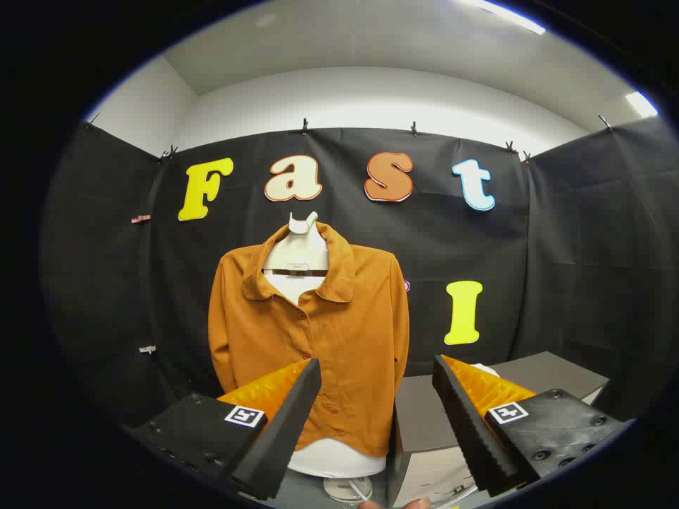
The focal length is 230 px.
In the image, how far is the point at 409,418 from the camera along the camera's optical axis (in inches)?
12.78

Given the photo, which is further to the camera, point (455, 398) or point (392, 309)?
point (392, 309)

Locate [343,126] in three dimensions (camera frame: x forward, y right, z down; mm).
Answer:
(903, -9, -663)

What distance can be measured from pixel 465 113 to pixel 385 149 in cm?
60.2

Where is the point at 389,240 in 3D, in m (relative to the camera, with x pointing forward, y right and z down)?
(0.835, 0.181, -0.059)

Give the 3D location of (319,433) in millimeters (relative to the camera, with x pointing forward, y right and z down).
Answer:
(362, -70, 452)

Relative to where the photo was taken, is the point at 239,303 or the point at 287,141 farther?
the point at 287,141

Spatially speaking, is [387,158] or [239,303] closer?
[239,303]

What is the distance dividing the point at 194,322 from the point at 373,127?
1.242 metres

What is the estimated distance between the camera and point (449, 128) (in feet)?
2.903

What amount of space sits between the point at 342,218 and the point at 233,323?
0.573 meters

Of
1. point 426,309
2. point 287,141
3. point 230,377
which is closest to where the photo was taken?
point 230,377

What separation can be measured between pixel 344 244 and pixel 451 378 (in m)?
0.373

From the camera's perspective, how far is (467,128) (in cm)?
88.2

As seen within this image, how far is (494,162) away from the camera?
844 mm

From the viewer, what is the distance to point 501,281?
809 mm

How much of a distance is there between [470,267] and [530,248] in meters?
0.362

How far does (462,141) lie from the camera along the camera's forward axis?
860 mm

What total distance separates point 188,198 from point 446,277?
1.181m

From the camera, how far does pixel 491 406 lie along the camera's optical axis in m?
0.060

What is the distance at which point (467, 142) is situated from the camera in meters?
0.859

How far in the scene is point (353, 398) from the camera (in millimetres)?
384

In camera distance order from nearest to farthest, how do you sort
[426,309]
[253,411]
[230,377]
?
[253,411] → [230,377] → [426,309]
